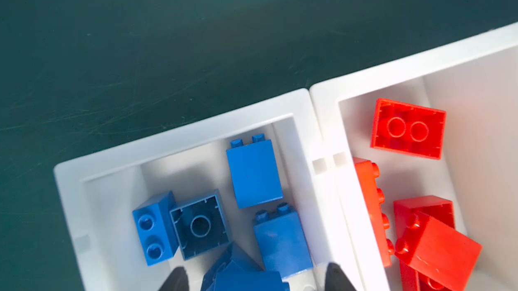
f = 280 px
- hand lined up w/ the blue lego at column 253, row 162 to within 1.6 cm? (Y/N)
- N
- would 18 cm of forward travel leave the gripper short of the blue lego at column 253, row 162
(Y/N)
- N
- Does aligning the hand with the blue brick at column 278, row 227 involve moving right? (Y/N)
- Y
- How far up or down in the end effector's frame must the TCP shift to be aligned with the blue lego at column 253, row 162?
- 30 mm down
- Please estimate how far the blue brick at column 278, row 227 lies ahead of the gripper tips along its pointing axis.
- 74 mm
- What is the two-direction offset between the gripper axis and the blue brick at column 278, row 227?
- 17 mm to the right, then 67 mm down
